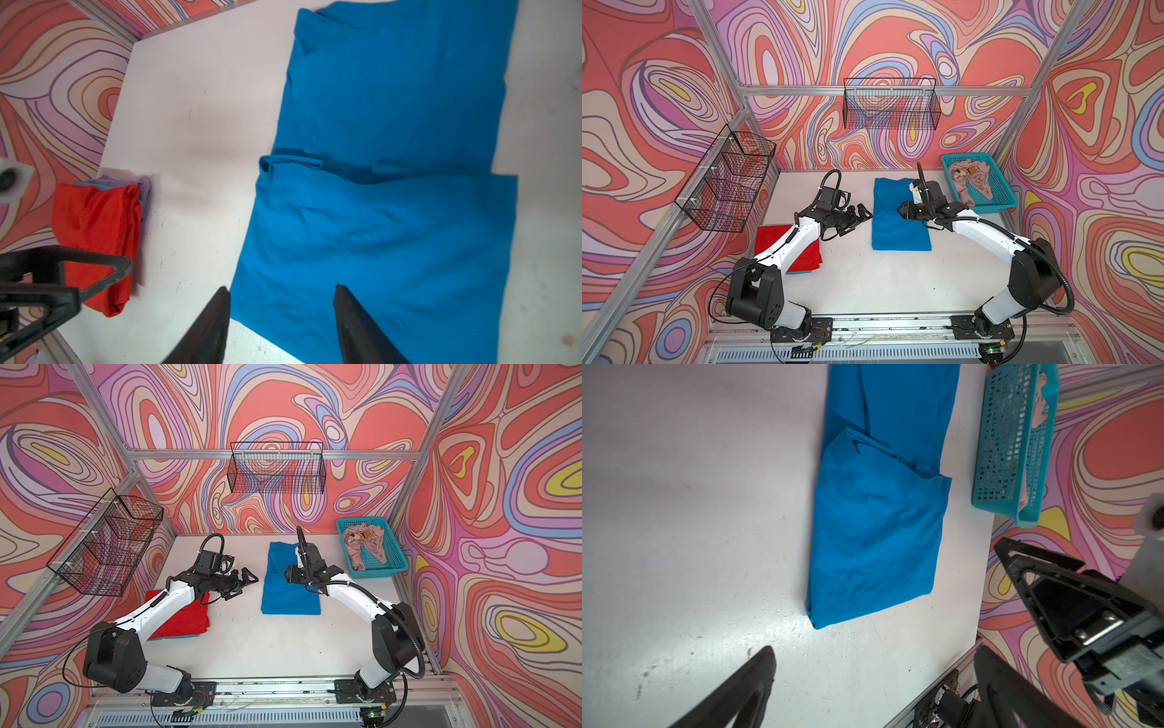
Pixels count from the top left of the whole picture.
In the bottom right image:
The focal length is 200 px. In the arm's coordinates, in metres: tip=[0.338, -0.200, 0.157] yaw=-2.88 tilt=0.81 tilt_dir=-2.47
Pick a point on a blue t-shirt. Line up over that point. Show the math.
Blue t-shirt: pixel (878, 527)
Where the gripper would land: (768, 579)
Error right in the picture: about 0.144 m
Error up in the picture: about 0.036 m
Picture right, in the arm's axes = (cos(yaw), sin(yaw)) = (cos(-2.88), sin(-2.88)) = (-0.966, -0.259)
Picture up, in the arm's axes = (-sin(yaw), cos(yaw)) = (0.259, -0.966)
Move = error right * picture right + error up * picture up = 0.144 * (-0.966, -0.259) + 0.036 * (0.259, -0.966) = (-0.130, -0.072) m
Goal = tip + move = (0.338, -0.200) + (-0.130, -0.072) = (0.208, -0.272) m
Distance to move = sqrt((-0.130)^2 + (-0.072)^2) = 0.149 m
Lined up before moving (within 0.02 m)? 0.149 >= 0.02, so no
